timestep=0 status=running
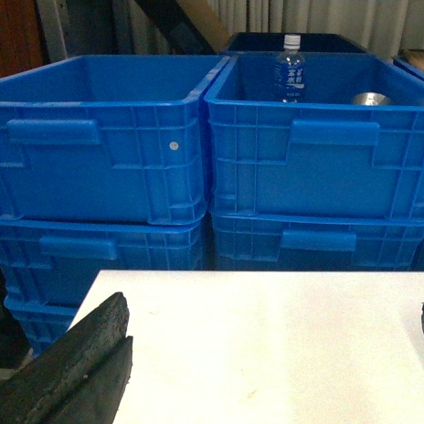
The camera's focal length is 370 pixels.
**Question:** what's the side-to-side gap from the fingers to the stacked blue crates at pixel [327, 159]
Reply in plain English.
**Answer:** Around 3.7 inches to the right.

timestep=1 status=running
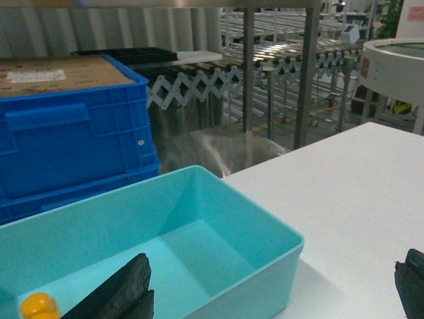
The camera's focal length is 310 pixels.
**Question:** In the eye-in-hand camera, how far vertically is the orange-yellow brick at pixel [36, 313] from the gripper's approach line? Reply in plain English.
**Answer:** About 7.9 inches down.

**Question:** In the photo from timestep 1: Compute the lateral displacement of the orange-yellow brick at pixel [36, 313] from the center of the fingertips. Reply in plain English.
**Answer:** 8.9 inches to the left or so.

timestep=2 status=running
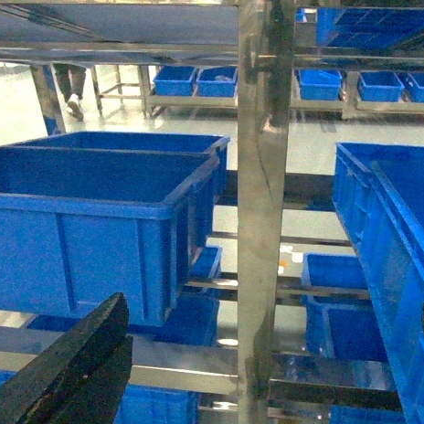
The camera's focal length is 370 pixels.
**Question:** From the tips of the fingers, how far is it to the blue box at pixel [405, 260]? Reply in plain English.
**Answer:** It measures 14.4 inches.

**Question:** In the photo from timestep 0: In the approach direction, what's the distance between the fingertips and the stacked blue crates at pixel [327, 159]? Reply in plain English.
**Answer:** Around 14.2 inches forward.

